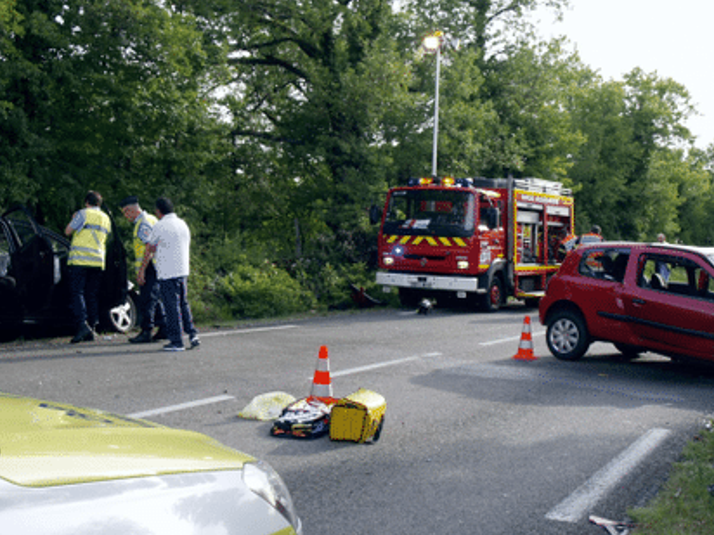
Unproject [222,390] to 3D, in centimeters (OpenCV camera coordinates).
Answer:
(-126, 116, 782)

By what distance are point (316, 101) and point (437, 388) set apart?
17221mm

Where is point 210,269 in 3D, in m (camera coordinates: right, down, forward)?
(-3.15, 0.04, 17.91)

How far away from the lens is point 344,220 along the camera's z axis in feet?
78.1

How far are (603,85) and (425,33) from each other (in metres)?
28.2

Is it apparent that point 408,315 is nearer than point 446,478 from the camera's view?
No

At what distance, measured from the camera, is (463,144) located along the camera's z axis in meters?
27.1

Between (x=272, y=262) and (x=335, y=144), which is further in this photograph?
(x=335, y=144)

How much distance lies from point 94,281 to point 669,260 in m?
7.28

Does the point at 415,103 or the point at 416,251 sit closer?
the point at 416,251

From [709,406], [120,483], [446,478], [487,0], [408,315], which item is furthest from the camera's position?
[487,0]

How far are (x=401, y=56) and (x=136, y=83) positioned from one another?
13.1 metres

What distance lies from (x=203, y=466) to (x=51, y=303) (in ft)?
29.6

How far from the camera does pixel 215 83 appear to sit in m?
20.8

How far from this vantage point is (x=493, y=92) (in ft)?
109

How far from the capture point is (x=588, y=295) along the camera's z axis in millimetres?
10504

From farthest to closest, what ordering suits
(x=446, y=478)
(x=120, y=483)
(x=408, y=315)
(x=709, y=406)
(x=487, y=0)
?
(x=487, y=0) > (x=408, y=315) > (x=709, y=406) > (x=446, y=478) > (x=120, y=483)

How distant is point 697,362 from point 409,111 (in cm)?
1735

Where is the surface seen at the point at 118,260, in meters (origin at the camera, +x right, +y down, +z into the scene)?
(-3.24, -0.09, 11.32)

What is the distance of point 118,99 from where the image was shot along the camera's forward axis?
1569cm

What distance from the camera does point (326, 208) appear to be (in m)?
24.4

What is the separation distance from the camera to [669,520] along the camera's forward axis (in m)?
4.42

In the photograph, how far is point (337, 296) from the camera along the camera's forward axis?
2007cm
